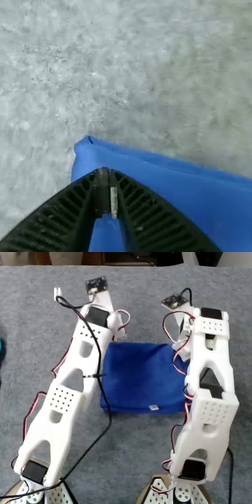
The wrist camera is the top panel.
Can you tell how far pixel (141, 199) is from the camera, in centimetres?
10.5 centimetres.
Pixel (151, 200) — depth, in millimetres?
104 millimetres.
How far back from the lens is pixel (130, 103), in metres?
0.150 metres.
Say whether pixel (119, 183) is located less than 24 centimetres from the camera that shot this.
Yes.
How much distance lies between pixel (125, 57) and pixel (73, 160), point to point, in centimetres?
5.5 centimetres.
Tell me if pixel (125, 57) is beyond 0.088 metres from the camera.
Yes.
